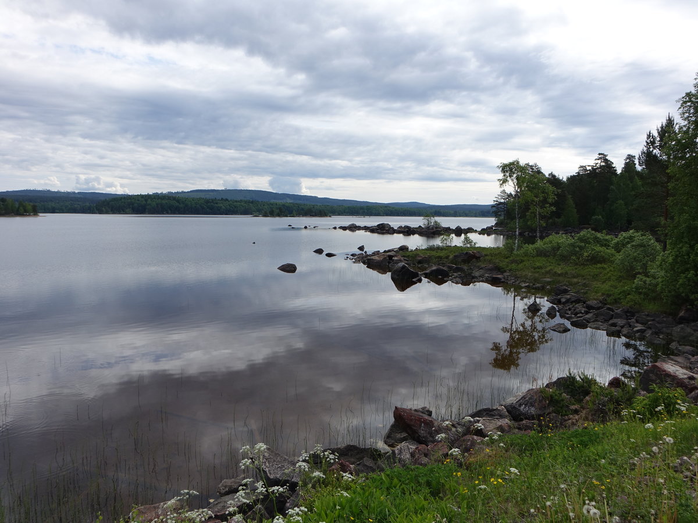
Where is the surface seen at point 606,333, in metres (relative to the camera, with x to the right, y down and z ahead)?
(16.33, 4.55, 26.23)

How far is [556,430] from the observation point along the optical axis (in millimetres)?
11672

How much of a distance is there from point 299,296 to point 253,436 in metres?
23.5

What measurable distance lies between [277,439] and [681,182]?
28.3 m

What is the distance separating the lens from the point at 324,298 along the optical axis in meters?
36.5

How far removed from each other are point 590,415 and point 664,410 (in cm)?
271

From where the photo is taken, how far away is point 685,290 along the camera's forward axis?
25047 mm

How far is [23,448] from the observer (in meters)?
13.1

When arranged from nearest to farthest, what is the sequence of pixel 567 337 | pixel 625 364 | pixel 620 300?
pixel 625 364 → pixel 567 337 → pixel 620 300

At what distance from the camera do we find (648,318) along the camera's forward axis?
2669 cm

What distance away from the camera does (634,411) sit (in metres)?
11.0

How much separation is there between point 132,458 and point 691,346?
27.0 metres

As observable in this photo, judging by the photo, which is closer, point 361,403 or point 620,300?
point 361,403

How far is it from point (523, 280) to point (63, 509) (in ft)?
143

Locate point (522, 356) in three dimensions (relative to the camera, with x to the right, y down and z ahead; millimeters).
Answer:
(9230, 5073, 22109)

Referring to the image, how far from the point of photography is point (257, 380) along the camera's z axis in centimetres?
1836

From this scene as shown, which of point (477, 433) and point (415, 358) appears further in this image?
point (415, 358)

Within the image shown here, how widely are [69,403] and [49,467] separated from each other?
181 inches

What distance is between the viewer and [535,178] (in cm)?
5453

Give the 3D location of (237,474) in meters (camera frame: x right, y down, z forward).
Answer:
(-3.21, 6.14, 11.94)

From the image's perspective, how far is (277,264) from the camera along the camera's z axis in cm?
5881

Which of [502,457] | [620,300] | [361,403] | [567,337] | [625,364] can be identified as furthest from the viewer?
[620,300]

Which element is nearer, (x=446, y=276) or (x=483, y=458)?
(x=483, y=458)
